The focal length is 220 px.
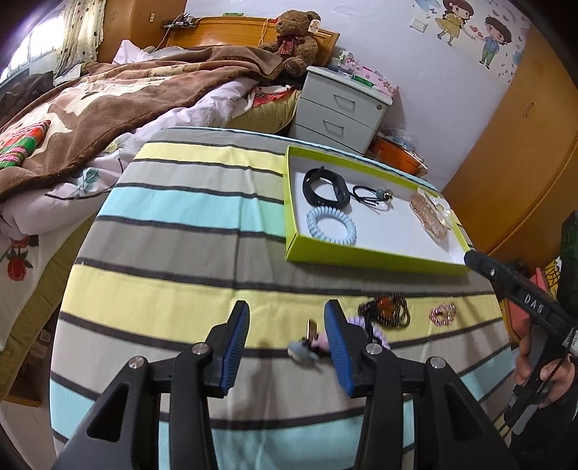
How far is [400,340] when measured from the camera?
0.564ft

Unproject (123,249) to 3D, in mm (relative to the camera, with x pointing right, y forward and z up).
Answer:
(-138, 153, -1)

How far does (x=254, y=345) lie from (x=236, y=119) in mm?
726

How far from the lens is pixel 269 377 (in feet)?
0.431

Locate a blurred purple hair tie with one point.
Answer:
[377,334]

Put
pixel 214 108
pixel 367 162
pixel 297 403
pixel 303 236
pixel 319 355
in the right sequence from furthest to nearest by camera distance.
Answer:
pixel 214 108
pixel 367 162
pixel 303 236
pixel 319 355
pixel 297 403

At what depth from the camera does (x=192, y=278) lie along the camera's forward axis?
0.519ft

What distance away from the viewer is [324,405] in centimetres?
12.7

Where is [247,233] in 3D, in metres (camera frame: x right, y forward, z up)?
(-0.035, 0.197, 0.014)

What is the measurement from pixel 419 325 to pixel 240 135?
346 millimetres

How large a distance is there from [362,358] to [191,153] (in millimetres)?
285

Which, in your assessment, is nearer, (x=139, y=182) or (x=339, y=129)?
(x=139, y=182)

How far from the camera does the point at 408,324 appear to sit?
0.185 m

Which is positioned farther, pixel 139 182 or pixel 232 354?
pixel 139 182

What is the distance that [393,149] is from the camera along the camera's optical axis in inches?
40.77

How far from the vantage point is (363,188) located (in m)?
0.295

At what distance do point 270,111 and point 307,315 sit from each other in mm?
871

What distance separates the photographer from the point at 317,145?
34.6 centimetres
